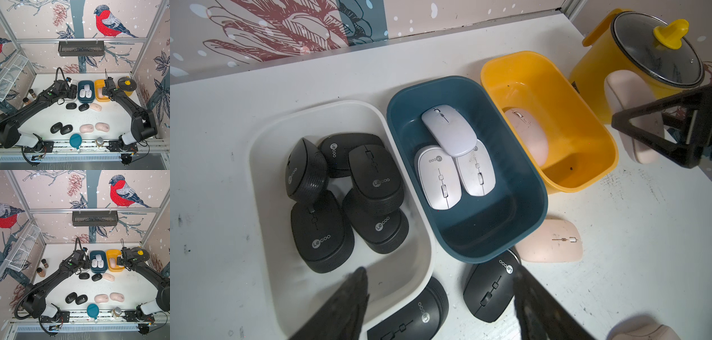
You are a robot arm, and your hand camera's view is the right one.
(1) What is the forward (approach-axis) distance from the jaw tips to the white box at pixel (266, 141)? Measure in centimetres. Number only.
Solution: 16.2
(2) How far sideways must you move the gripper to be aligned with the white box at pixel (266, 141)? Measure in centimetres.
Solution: left by 21.5
